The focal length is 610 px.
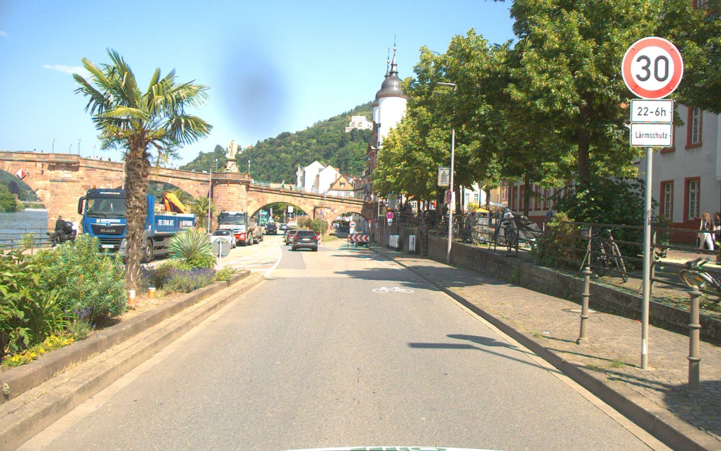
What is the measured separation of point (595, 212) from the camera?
13.8 m

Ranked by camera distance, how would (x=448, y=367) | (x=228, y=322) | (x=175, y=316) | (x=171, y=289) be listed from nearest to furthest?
(x=448, y=367) < (x=175, y=316) < (x=228, y=322) < (x=171, y=289)

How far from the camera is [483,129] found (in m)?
16.9

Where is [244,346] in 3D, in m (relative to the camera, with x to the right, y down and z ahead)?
(-1.55, 1.50, 7.70)

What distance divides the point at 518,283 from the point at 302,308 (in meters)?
6.77

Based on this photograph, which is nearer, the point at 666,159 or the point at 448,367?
the point at 448,367

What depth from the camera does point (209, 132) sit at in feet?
35.1

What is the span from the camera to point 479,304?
1156 centimetres

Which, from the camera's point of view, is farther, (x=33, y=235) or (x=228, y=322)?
(x=33, y=235)

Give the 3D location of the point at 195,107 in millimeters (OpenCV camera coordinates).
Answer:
(-2833, -1805, 10067)

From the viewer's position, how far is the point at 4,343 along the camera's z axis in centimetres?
626

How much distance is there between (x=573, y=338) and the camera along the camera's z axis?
7.63m

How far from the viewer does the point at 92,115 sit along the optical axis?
10.4 m

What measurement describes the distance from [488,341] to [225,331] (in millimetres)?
3712

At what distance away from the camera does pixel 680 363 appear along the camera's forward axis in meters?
6.31

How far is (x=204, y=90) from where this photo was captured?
10497 mm

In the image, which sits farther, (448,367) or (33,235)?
(33,235)

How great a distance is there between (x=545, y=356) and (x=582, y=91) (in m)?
6.71

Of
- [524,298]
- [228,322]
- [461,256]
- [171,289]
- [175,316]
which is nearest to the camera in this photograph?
[175,316]

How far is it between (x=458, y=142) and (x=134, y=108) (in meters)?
20.5

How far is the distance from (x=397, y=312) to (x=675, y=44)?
6.33 m

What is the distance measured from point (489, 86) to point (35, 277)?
12.2m

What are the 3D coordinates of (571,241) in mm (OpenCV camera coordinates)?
(4787, 423, 14133)
